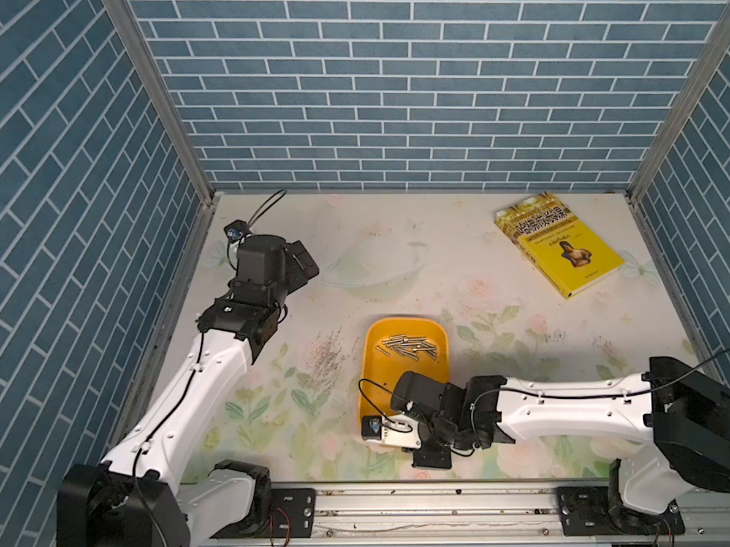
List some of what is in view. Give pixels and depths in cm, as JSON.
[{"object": "yellow paperback book", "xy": [575, 260], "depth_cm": 105.4}]
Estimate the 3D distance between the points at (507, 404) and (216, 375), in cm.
34.6
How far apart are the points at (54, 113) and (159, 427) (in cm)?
57.8
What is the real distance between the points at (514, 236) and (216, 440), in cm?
76.9
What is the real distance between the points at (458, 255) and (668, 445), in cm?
70.3
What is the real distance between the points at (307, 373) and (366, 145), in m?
0.574
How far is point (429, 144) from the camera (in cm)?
115.6
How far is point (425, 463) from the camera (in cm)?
68.6
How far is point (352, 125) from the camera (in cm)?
110.6
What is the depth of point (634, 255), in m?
1.114
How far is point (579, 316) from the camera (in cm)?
100.3
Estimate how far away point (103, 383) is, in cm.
84.5
